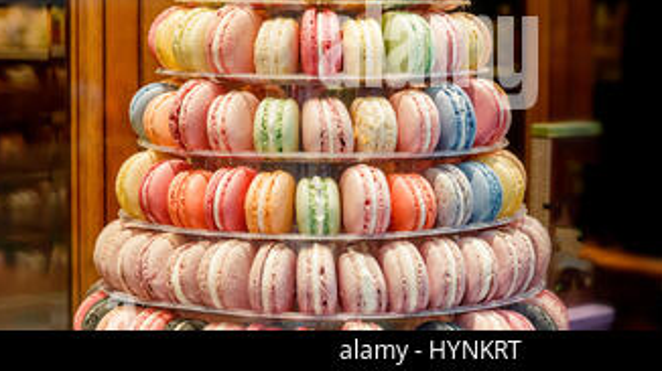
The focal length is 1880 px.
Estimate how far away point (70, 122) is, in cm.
136.4
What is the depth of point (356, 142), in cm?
118.5
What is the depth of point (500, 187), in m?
1.217
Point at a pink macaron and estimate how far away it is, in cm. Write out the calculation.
Position in the image: (364, 201)
Edge pixels: (360, 165), (368, 234)
Size in the image = sqrt((368 - 360)**2 + (234 - 165)**2) = 69 px
Actual size ~ 4.4 cm
Depth = focal length * actual size / size in the image = 1880 * 4.4 / 69 = 119.9 cm
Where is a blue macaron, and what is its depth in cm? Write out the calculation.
Position in the image: (455, 118)
Edge pixels: (447, 86), (459, 151)
Size in the image = sqrt((459 - 447)**2 + (151 - 86)**2) = 66 px
Actual size ~ 4.2 cm
Depth = focal length * actual size / size in the image = 1880 * 4.2 / 66 = 119.6 cm
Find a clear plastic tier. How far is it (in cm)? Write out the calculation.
Position in the image: (325, 319)
Edge pixels: (114, 299), (541, 290)
Size in the image = sqrt((541 - 114)**2 + (299 - 290)**2) = 427 px
Actual size ~ 26.4 cm
Depth = focal length * actual size / size in the image = 1880 * 26.4 / 427 = 116.2 cm
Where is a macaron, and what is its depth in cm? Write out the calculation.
Position in the image: (405, 278)
Edge pixels: (394, 242), (415, 313)
Size in the image = sqrt((415 - 394)**2 + (313 - 242)**2) = 74 px
Actual size ~ 4.6 cm
Depth = focal length * actual size / size in the image = 1880 * 4.6 / 74 = 116.9 cm
